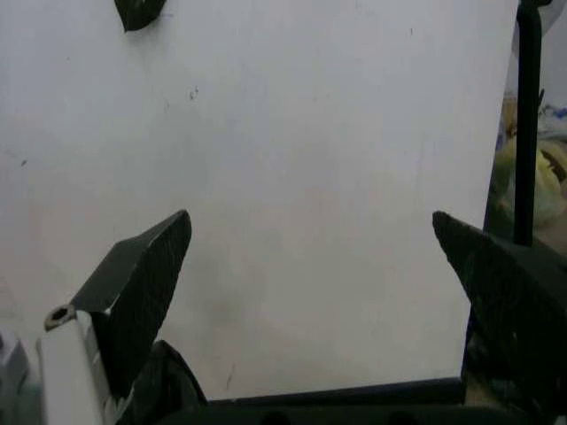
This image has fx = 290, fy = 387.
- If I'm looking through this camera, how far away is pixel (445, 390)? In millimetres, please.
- ~579 millimetres
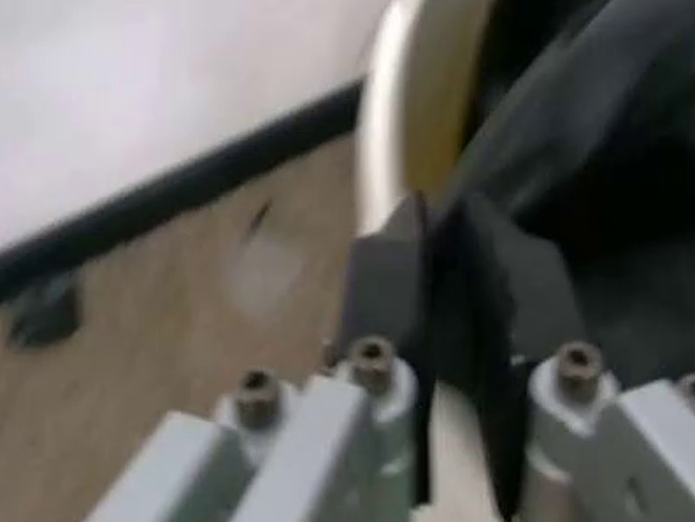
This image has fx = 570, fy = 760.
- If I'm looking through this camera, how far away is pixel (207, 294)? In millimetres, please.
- ~555 millimetres
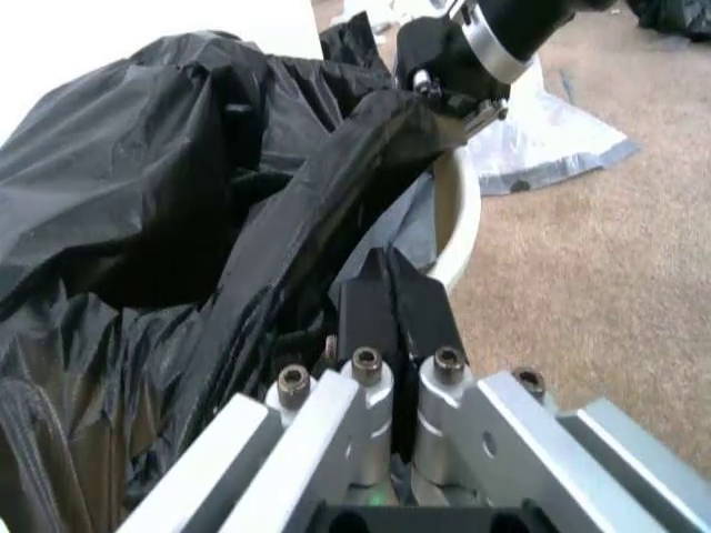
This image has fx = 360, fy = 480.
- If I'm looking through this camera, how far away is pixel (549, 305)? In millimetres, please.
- ~479 millimetres
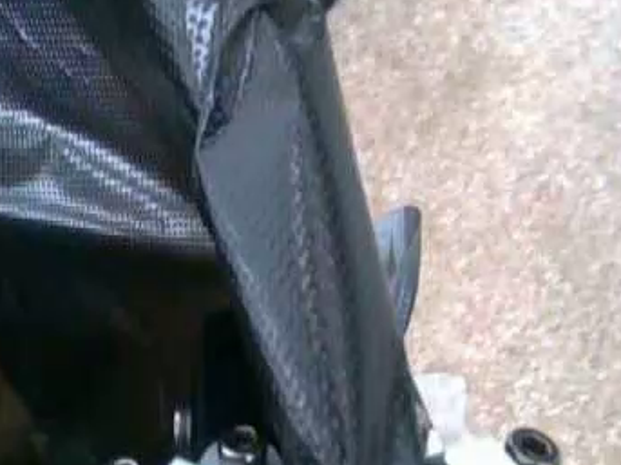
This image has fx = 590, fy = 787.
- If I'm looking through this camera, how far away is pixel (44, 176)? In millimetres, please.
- ~130 millimetres
